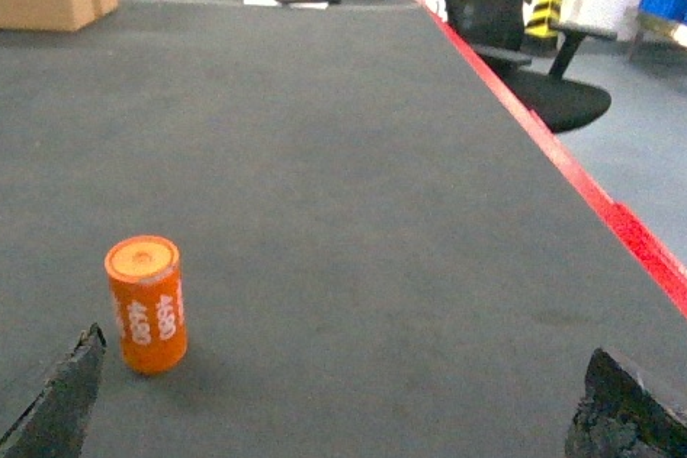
Prompt: how far away is the red border strip located at (609, 218) from the orange cap located at (147, 303)
(1) 47.7 cm (2) 25.5 cm (3) 167.9 cm (4) 89.5 cm
Response: 1

Prompt: 8 cm wide hole, the orange cap located at (147, 303) pass or not
(1) Yes (2) No
Response: 1

Prompt: Along whichever side is longest, how long is the orange cap located at (147, 303)?
(1) 23.3 cm (2) 9.2 cm (3) 37.1 cm (4) 14.6 cm
Response: 2

Prompt: Find which of the red border strip located at (609, 218) and the orange cap located at (147, 303) lies farther from the camera.
(1) the orange cap (2) the red border strip
Response: 2

